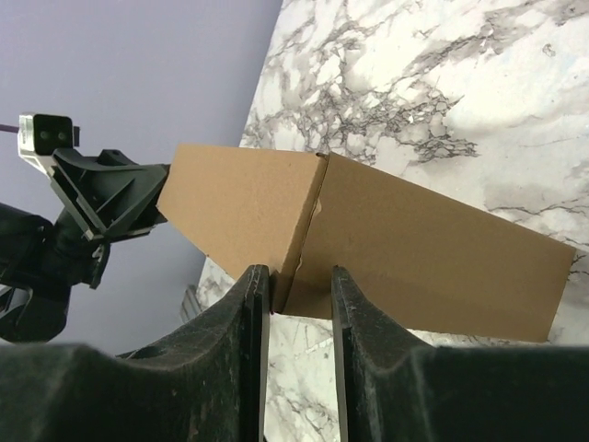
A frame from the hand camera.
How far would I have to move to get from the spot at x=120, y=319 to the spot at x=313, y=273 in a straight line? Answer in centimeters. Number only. 80.2
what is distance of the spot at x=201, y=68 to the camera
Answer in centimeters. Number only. 76.5
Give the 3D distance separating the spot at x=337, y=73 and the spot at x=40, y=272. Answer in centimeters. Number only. 41.0
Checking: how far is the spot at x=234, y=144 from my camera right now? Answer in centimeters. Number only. 83.1
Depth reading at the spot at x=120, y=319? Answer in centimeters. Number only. 83.6
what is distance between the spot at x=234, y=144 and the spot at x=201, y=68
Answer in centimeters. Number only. 15.5
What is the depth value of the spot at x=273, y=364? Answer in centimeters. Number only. 49.9
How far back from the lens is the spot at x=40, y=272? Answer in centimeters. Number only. 43.2
